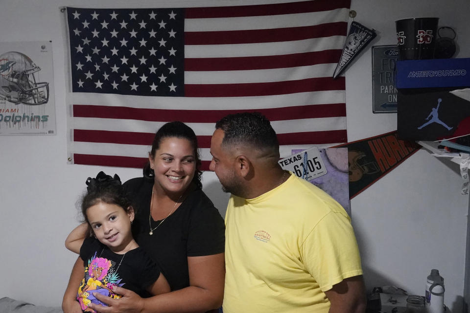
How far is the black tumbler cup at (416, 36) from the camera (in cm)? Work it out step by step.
Endpoints: (395, 31), (437, 31)
Physical size ~ 23.9 cm
Size in the image = 437 - 395 = 42 px
Focal length ~ 440 px
Distance = focal length * physical size / size in the image = 440 * 23.9 / 42 = 250.4 cm
